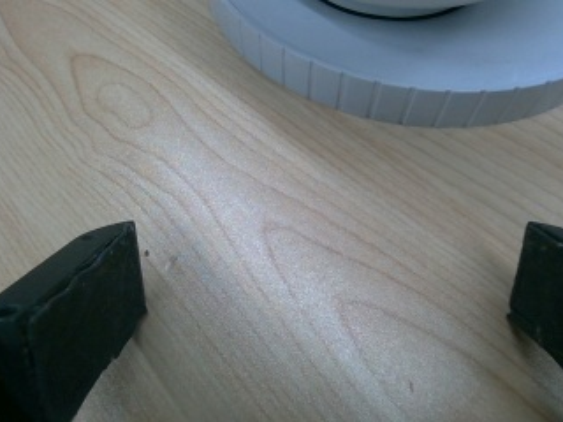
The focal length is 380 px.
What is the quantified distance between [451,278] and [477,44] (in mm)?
74

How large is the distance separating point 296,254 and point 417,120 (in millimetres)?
57

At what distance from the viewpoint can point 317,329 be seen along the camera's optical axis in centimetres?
9.2

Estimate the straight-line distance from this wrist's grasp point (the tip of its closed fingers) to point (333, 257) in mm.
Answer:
13

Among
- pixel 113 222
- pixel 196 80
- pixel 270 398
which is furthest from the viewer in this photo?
pixel 196 80

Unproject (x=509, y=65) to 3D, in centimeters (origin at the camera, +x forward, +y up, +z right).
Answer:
(11.2, 4.3, 6.8)

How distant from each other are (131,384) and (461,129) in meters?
0.12

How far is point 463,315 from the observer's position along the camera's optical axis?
0.09 m

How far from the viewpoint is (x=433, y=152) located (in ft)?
0.37

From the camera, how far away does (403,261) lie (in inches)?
3.89

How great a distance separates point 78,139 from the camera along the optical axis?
120 mm

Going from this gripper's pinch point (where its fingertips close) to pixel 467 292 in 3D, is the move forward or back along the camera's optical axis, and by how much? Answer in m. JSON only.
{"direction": "back", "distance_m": 0.018}

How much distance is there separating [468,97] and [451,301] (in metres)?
0.06

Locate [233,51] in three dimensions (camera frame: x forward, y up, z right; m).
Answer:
(0.136, 0.057, -0.017)

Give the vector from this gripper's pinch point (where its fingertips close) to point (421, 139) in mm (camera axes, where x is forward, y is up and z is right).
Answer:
(4, 30, 31)

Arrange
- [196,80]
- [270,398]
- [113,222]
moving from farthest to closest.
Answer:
[196,80]
[113,222]
[270,398]

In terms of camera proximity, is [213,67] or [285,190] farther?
[213,67]

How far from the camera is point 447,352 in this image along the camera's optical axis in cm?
8.8

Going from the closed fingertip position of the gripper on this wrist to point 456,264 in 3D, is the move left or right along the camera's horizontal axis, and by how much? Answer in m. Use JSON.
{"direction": "right", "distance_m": 0.033}

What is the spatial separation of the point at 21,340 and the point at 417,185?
0.10m

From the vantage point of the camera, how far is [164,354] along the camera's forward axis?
0.296 ft

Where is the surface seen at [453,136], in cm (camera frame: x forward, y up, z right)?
(11.7, 2.3, 5.3)

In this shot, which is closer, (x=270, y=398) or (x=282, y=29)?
(x=270, y=398)

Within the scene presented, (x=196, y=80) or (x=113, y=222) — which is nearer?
(x=113, y=222)

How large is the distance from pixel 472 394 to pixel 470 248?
36 millimetres

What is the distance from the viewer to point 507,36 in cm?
11.8

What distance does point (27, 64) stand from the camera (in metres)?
0.14
